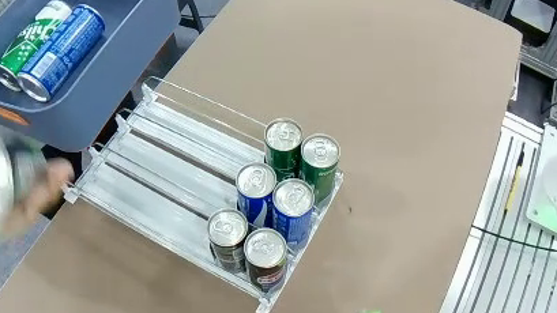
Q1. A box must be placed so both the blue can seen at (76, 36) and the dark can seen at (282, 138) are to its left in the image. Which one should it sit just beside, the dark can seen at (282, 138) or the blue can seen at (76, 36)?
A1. the dark can

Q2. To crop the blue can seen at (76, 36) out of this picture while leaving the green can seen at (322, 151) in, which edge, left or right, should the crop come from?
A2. left

